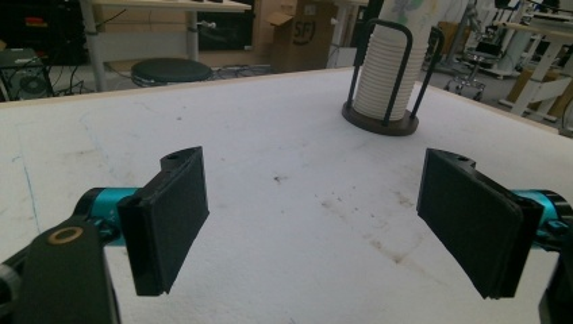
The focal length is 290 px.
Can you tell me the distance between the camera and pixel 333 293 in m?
0.176

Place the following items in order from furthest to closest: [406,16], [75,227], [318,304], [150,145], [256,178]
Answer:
1. [406,16]
2. [150,145]
3. [256,178]
4. [318,304]
5. [75,227]

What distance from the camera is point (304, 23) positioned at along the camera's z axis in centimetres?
257.2

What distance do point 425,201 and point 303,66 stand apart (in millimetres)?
2842

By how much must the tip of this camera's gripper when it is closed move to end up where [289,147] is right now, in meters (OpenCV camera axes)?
(-0.006, -0.023, 0.207)

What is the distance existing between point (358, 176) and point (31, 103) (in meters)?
0.372

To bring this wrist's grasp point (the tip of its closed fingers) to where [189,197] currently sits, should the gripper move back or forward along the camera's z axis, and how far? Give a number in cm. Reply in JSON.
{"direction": "back", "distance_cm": 2.6}

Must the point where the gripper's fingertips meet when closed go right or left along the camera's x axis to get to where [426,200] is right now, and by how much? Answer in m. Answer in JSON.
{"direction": "right", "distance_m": 0.039}

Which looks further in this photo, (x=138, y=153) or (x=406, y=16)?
(x=406, y=16)

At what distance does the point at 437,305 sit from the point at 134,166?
0.828ft

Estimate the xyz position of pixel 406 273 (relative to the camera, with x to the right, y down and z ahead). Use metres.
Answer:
(0.080, 0.075, 0.196)

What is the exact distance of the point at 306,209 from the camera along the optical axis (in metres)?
0.237

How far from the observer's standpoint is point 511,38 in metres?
3.569

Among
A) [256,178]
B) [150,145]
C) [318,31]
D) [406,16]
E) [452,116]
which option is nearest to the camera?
[256,178]

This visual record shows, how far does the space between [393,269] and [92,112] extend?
34.6 centimetres

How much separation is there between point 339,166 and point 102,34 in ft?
5.839

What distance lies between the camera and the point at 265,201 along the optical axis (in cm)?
23.9

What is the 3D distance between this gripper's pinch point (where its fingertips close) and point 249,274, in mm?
96

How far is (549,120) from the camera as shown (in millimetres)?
2808

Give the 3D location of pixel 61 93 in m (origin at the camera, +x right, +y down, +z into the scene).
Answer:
(-1.353, -0.411, 1.747)

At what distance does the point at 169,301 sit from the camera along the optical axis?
158 millimetres

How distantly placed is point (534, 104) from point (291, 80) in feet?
10.769

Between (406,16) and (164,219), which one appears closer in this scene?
(164,219)

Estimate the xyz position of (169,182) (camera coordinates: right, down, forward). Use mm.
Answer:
(-30, 5, 76)

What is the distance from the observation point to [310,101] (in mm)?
452

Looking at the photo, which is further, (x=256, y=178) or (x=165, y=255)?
(x=256, y=178)

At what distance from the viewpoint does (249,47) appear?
9.712 feet
